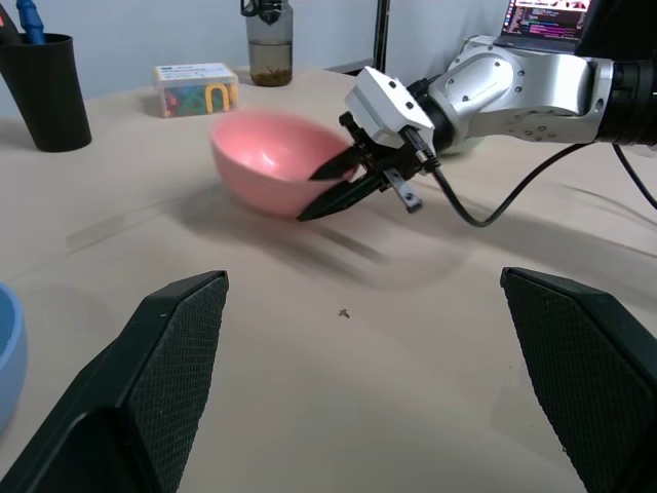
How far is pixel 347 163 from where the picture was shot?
325 mm

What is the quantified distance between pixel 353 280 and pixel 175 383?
24.4 cm

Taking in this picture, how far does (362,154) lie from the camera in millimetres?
313

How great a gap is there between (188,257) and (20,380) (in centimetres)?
15.5

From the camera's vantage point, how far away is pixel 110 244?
343mm

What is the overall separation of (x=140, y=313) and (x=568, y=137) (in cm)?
33.7

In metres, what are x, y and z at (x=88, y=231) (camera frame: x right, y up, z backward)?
(-0.215, 0.015, -0.358)

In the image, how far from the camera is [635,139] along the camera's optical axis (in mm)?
296

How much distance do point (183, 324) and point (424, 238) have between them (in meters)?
0.302

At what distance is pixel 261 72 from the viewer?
2.478 ft

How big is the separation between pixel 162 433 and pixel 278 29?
0.785m

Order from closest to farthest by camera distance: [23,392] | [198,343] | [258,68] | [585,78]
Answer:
[198,343], [23,392], [585,78], [258,68]

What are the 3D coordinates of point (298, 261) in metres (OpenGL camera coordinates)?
(-0.025, -0.010, -0.327)

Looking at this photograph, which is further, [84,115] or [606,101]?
[84,115]

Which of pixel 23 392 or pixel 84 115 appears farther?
pixel 84 115

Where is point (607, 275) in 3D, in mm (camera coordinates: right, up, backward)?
(222, -22, -320)

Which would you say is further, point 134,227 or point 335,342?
point 134,227

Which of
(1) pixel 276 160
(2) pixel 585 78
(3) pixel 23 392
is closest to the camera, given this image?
(3) pixel 23 392

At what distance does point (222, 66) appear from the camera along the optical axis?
0.648 metres

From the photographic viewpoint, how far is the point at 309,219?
0.346m

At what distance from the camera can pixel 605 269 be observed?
32.8 cm

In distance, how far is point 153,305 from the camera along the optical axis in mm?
75

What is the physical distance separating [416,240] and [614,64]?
0.192 m
